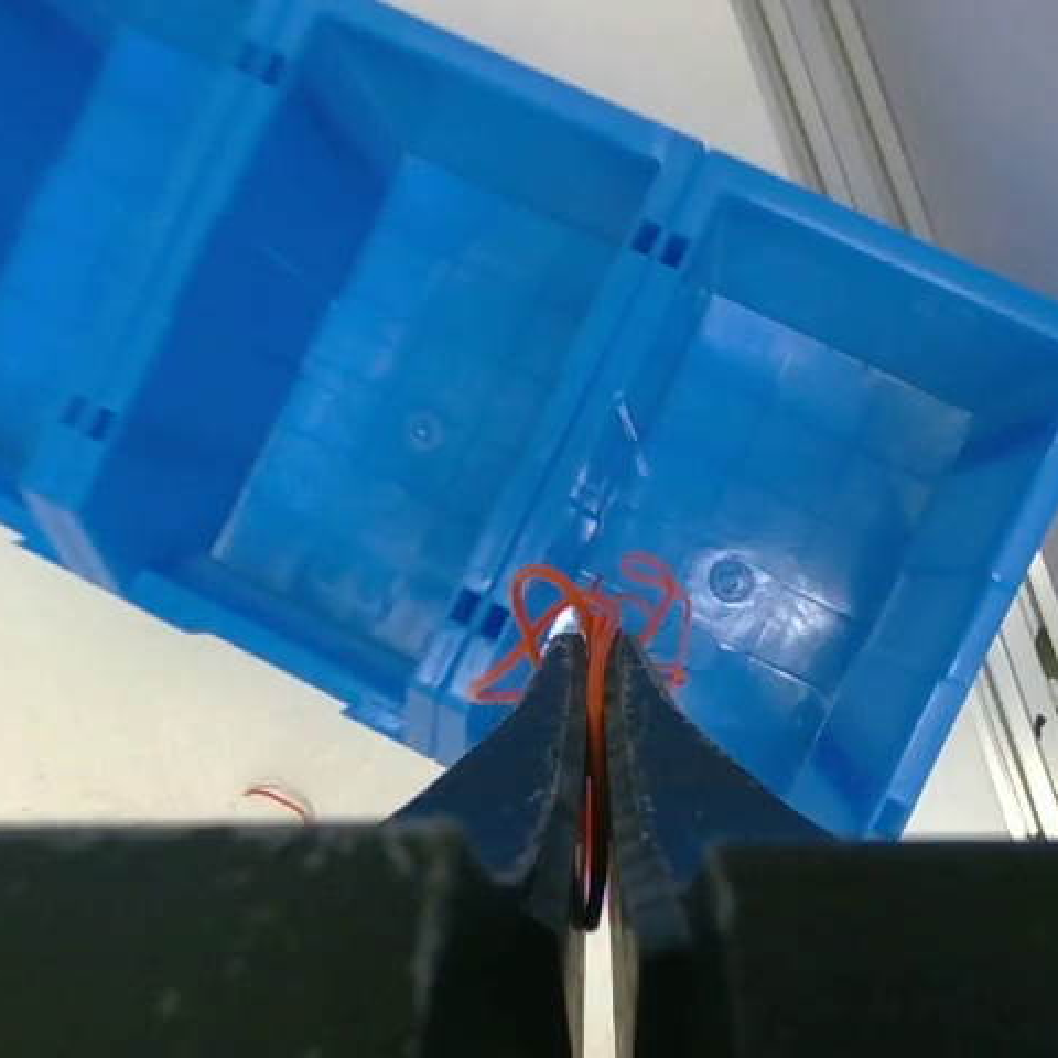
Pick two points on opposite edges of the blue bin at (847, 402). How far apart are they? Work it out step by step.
Physical size ≈ 15.0 cm
Opposite edges: (590, 395), (1012, 599)
Size in the image = √((1012 − 590)² + (599 − 395)²) = 469 px
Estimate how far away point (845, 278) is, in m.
0.338
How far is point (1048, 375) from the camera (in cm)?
33.1
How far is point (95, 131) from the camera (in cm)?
44.7
